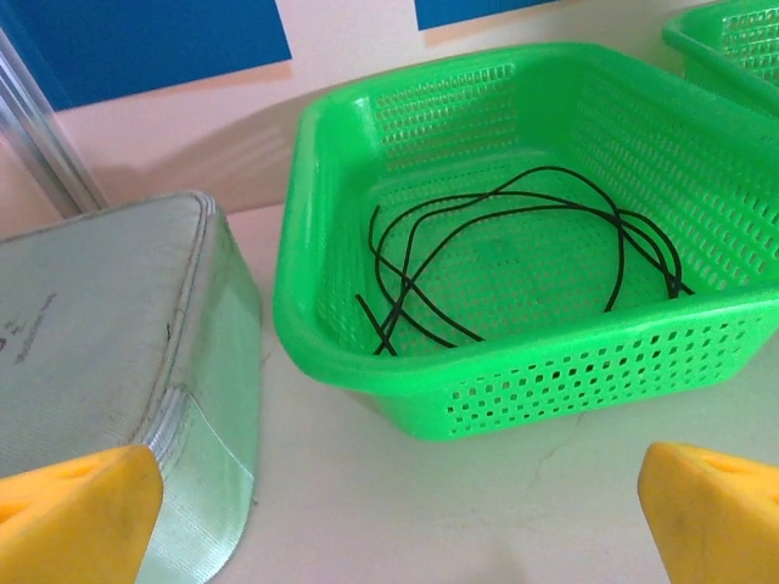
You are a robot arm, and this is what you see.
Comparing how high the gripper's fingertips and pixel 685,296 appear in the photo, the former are lower.
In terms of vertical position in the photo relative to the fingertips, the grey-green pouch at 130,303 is further up.
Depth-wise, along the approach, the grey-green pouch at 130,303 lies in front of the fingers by 15.6 centimetres.
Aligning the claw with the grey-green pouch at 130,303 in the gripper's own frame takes 14.1 centimetres to the left and 4.4 centimetres down.
